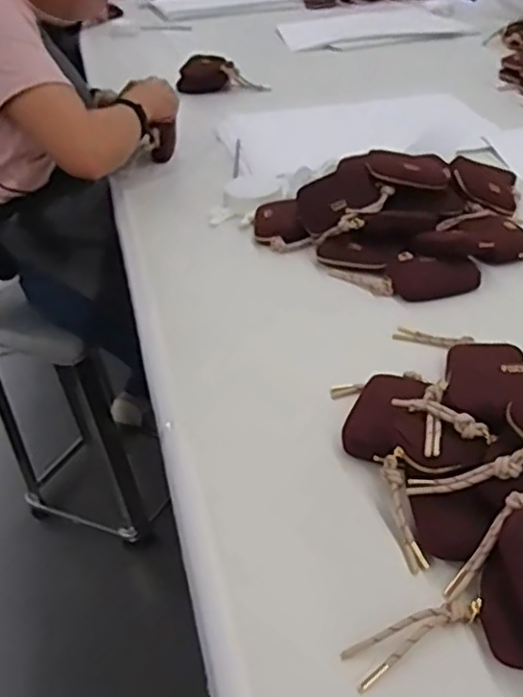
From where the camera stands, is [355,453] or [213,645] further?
[355,453]

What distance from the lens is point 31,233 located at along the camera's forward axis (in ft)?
3.810

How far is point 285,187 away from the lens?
104.8cm

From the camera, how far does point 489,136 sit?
3.977ft

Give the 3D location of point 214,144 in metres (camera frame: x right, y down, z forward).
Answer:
(-0.083, -0.377, 1.280)

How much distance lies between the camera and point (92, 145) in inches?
40.35

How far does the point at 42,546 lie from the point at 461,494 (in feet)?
4.397

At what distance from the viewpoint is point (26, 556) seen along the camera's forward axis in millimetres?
1586

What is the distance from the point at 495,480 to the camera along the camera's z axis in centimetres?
48.3

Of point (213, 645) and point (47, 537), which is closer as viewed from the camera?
point (213, 645)

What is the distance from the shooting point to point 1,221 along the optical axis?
1144 mm

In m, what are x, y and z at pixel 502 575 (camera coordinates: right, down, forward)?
(0.174, 0.165, 0.442)

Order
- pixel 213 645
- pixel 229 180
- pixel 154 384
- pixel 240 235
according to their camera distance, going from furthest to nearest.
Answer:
1. pixel 229 180
2. pixel 240 235
3. pixel 154 384
4. pixel 213 645

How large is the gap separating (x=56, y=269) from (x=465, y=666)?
0.979 meters

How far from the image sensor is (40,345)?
1.256m

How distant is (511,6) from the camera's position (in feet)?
6.785

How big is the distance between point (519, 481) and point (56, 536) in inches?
53.79

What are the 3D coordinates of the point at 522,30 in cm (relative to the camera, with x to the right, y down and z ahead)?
(68.7, -82.9, 172.9)

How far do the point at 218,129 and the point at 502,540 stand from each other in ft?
3.597

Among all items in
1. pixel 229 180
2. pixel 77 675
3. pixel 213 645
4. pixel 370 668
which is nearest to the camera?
pixel 370 668

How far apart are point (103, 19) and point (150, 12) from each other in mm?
158

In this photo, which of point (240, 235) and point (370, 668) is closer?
point (370, 668)

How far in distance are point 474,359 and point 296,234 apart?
0.380 meters
